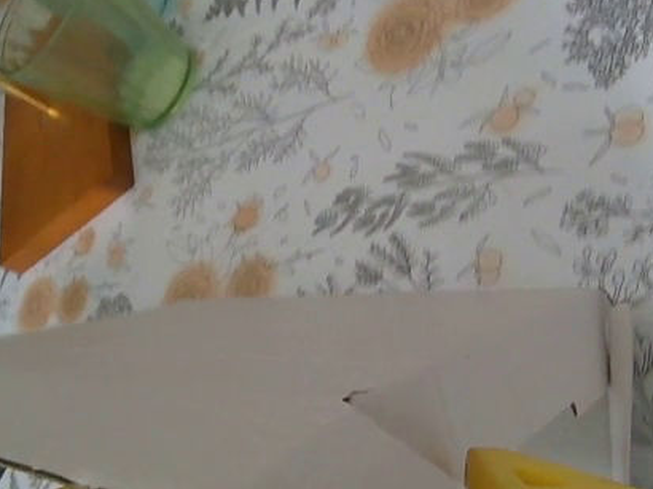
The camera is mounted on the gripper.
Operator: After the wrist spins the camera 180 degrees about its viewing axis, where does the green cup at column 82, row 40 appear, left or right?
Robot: right
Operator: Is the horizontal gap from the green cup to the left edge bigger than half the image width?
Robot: no
